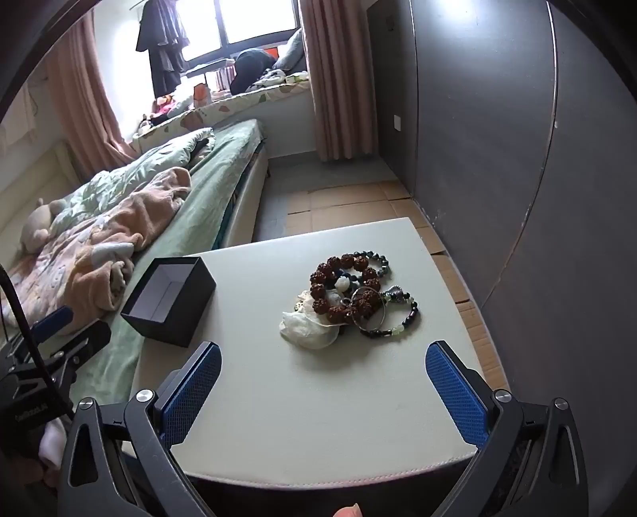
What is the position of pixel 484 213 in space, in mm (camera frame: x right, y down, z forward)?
(504, -188, 628)

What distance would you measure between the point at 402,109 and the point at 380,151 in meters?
0.606

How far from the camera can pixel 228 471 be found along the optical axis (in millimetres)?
174

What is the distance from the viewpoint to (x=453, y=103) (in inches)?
23.61

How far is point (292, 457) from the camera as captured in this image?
185 mm

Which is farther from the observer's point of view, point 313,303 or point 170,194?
point 170,194

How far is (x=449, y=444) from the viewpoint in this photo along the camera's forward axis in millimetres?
168

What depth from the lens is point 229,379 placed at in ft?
0.822

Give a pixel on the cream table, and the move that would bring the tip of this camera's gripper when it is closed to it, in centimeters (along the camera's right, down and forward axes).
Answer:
[319,398], offset (-0.4, 9.0, 9.8)

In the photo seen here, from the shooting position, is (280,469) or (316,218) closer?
(280,469)

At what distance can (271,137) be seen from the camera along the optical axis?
155.8 centimetres

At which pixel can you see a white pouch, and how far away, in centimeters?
(311, 332), 25.9 centimeters

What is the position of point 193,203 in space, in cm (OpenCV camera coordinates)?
(-35.8, -19.6, 59.5)

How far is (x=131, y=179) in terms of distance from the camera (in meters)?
0.722

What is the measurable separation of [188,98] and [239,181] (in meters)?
1.671

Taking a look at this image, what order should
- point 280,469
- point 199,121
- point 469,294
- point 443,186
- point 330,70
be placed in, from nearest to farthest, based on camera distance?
point 280,469, point 469,294, point 443,186, point 330,70, point 199,121

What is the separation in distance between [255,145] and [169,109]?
147.4cm

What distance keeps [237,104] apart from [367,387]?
1.824m

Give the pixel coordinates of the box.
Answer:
[169,300]

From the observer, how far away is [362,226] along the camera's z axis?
0.400 meters
